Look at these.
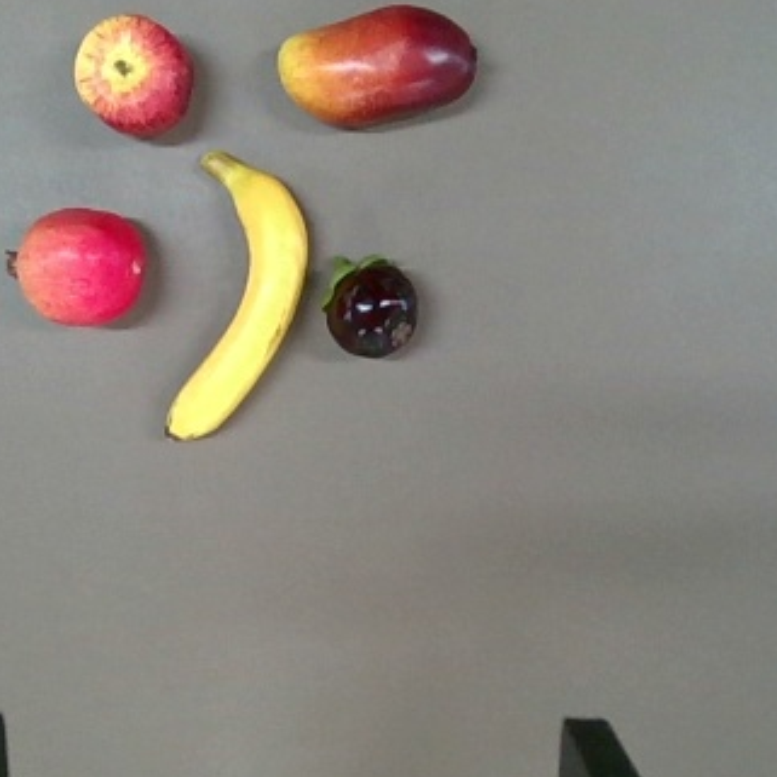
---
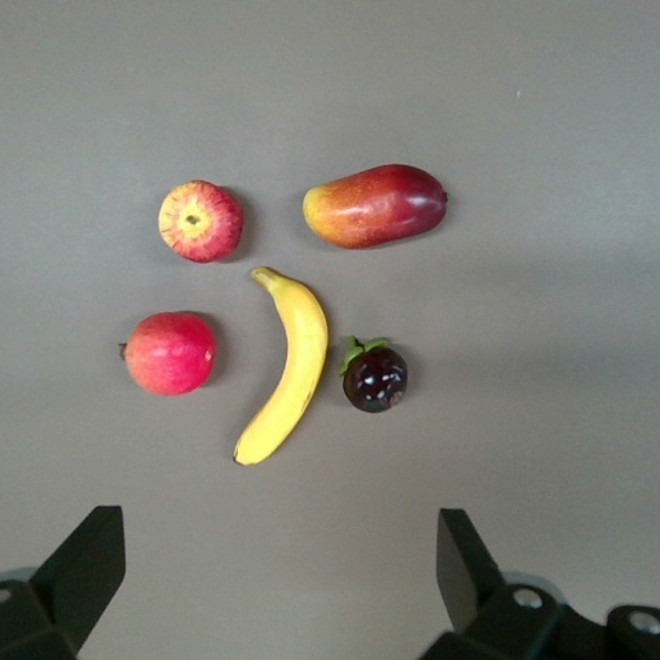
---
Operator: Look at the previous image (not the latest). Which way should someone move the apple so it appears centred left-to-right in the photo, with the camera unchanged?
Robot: right
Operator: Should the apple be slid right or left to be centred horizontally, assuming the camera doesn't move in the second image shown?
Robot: right
